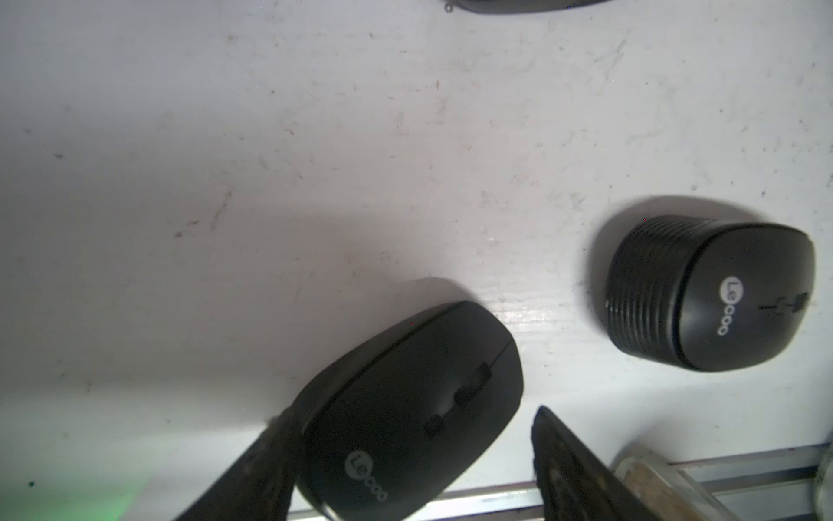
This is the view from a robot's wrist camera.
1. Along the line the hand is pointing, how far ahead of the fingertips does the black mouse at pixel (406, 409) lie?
It's 6 mm.
